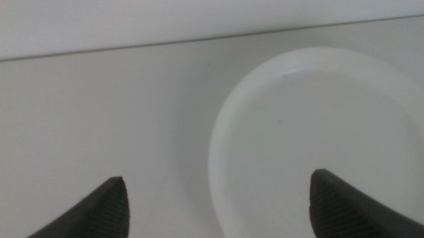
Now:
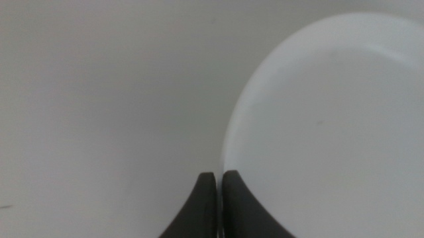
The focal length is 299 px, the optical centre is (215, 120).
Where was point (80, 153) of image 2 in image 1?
[134, 159]
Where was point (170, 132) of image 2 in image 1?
[192, 139]
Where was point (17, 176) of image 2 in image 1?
[95, 178]
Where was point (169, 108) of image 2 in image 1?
[190, 122]
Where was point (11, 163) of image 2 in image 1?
[91, 170]
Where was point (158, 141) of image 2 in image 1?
[185, 146]
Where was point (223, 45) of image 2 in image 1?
[224, 72]
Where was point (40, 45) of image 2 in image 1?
[99, 90]
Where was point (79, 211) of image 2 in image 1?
[137, 197]
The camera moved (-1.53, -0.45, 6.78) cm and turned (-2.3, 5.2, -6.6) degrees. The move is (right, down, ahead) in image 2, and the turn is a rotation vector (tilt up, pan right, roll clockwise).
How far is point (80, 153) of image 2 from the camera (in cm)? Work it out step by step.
In image 1: (134, 159)
Lens distortion: small
Without the rotation = (134, 159) rotated by (2.3, -5.2, 6.6) degrees = (101, 136)
Parallax in x = 101 - 80 = 21 px
Pixels from centre = 101 - 215 = -114 px
Depth = (focal length × move right - pixels from centre × move ahead) / parallax = (299 × (-1.53) - (-114) × 6.78) / 21 = (-457.47 - (-772.92)) / 21 = 315.45 / 21 = 15.0 cm
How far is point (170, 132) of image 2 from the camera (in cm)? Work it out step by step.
In image 1: (192, 139)
Lens distortion: small
Without the rotation = (192, 139) rotated by (2.3, -5.2, 6.6) degrees = (163, 123)
Parallax in y = 123 - 132 = -9 px, too small to triangulate
Depth by eye ≈ 16.6 cm
